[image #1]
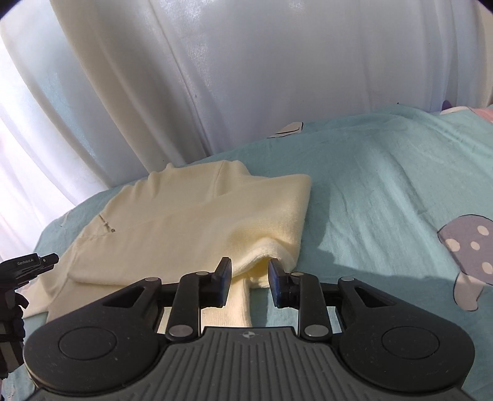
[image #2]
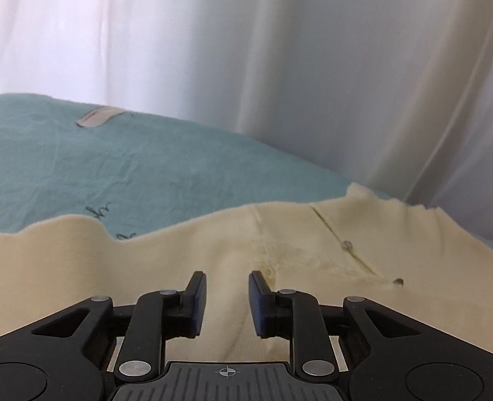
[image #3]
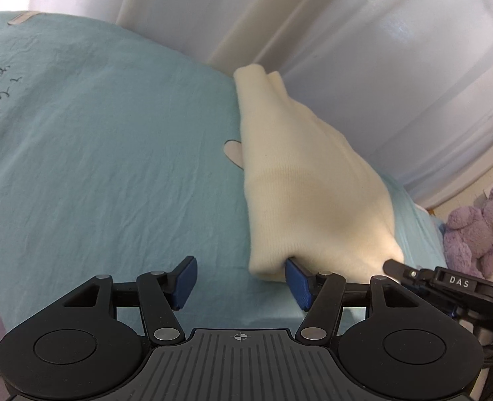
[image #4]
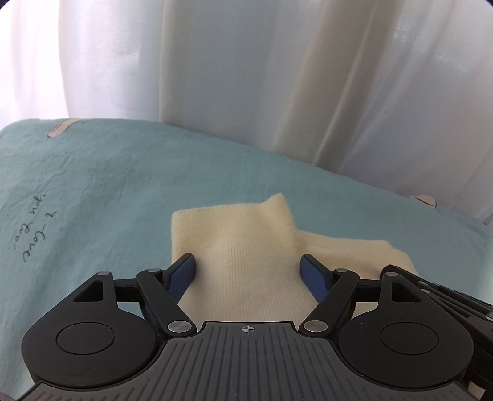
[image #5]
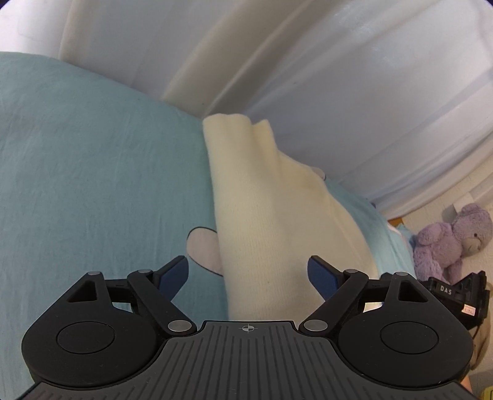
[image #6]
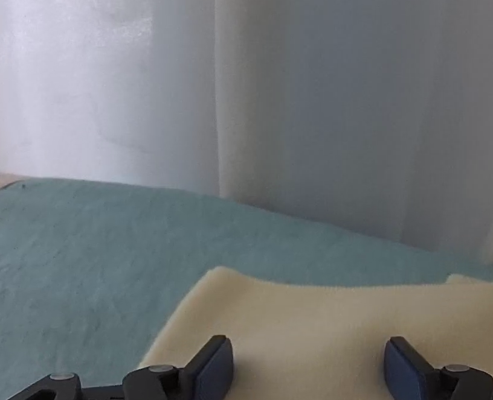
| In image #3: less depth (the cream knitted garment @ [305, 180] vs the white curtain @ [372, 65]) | cream knitted garment |
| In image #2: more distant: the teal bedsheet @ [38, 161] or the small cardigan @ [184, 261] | teal bedsheet |
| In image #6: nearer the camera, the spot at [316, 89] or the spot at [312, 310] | spot at [312, 310] |
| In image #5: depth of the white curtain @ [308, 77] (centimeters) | 30.8 |
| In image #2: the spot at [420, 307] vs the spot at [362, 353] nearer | spot at [362, 353] |
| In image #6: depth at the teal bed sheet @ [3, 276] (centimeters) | 22.0 |
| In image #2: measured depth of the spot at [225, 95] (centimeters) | 38.3 |
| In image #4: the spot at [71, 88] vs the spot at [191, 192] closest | spot at [191, 192] |
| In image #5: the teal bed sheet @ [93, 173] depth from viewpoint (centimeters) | 15.8 |
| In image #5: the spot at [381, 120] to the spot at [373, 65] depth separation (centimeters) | 10.2 |
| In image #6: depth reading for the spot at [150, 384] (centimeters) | 9.2 |
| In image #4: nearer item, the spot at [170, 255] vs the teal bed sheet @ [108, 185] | spot at [170, 255] |
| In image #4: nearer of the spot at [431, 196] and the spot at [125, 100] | spot at [125, 100] |
